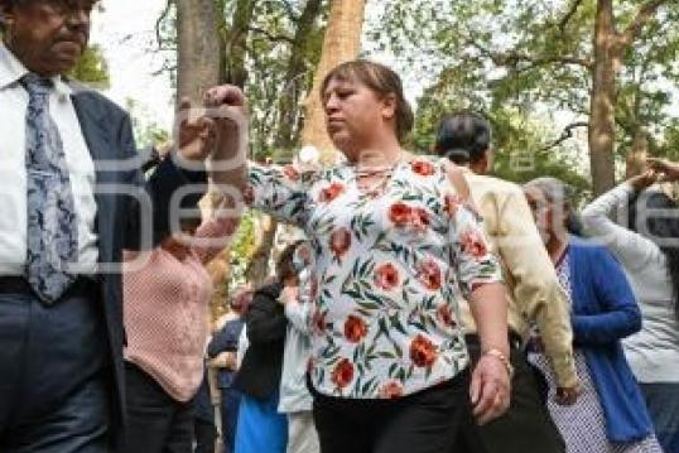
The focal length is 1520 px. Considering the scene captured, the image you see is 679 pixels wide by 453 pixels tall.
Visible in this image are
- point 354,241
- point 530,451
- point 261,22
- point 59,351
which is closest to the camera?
point 59,351

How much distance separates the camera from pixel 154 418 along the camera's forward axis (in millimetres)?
6162

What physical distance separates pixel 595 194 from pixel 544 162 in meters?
10.4

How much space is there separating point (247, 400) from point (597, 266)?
321cm

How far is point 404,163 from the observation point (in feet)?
15.0

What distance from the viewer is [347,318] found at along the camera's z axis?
4368mm

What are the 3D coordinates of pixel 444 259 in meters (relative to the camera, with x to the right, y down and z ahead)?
(0.31, 0.10, 4.48)

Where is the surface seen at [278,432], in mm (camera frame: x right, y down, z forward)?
(-369, 1237, 9212)

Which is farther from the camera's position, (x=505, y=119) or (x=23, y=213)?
(x=505, y=119)

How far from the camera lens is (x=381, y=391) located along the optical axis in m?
4.27

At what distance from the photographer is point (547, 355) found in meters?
5.88

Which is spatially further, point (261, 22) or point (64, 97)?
point (261, 22)

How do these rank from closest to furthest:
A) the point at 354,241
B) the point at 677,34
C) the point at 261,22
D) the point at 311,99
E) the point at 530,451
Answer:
the point at 354,241, the point at 530,451, the point at 311,99, the point at 261,22, the point at 677,34

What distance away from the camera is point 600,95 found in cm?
2688

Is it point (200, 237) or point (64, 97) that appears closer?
point (64, 97)

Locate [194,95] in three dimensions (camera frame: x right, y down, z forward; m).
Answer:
(-1.63, -1.48, 17.18)

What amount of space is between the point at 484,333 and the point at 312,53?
76.7 feet

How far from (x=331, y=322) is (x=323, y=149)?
11.0 m

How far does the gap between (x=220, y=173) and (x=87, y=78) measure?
101ft

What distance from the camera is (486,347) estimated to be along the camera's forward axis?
14.6 feet

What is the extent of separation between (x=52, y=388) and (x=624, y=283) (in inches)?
143

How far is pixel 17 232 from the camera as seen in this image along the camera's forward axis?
3.58 metres

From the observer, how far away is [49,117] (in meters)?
3.81
